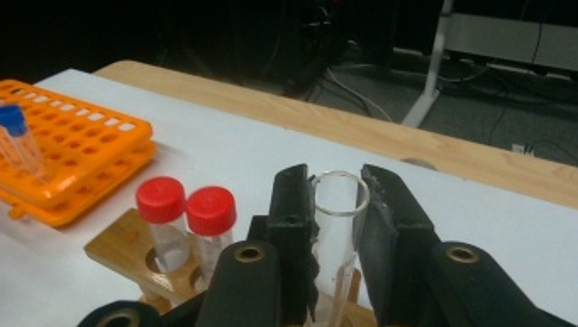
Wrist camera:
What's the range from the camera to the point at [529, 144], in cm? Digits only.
141.6
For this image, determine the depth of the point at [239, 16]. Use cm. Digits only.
154.2
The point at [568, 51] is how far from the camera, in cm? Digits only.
136.9
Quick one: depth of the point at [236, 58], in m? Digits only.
1.666
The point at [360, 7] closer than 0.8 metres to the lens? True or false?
False.
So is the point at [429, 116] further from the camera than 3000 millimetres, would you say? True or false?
False.
